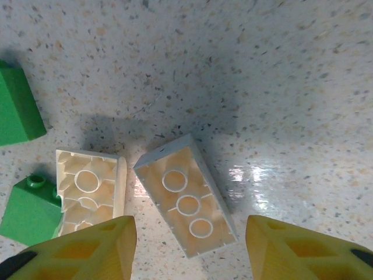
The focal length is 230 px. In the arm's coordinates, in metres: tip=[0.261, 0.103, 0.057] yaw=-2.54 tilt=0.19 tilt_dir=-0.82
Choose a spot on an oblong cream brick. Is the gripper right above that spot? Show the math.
Oblong cream brick: at (186, 201)
Going straight down, the gripper lands at: (191, 195)
Gap right in the image ≈ -0.003 m
Gap up in the image ≈ -0.004 m
Image right, in the arm's axes = (cos(yaw), sin(yaw)) = (cos(-2.54), sin(-2.54)) = (-0.824, -0.566)
Image up, in the arm's axes = (-sin(yaw), cos(yaw)) = (0.566, -0.824)
Move = gap right × image right + gap up × image up = -0.003 × (-0.824, -0.566) + (-0.004) × (0.566, -0.824) = (0.000, 0.005) m
Target = tip + move = (0.261, 0.103) + (0.000, 0.005) = (0.261, 0.108) m
Length of the move = √(0.000² + 0.005²) = 0.005 m
Lined up (within 0.02 m)? 0.005 < 0.02, so yes
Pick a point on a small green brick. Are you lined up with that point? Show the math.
Small green brick: at (26, 213)
Going straight down, the gripper lands at: (191, 195)
Gap right in the image ≈ -0.098 m
Gap up in the image ≈ -0.016 m
Image right, in the arm's axes = (cos(yaw), sin(yaw)) = (cos(-2.54), sin(-2.54)) = (-0.824, -0.566)
Image up, in the arm's axes = (-sin(yaw), cos(yaw)) = (0.566, -0.824)
Move = gap right × image right + gap up × image up = -0.098 × (-0.824, -0.566) + (-0.016) × (0.566, -0.824) = (0.072, 0.069) m
Target = tip + move = (0.261, 0.103) + (0.072, 0.069) = (0.333, 0.172) m
Length of the move = √(0.072² + 0.069²) = 0.100 m
Lined up (within 0.02 m)? 0.100 ≥ 0.02, so no
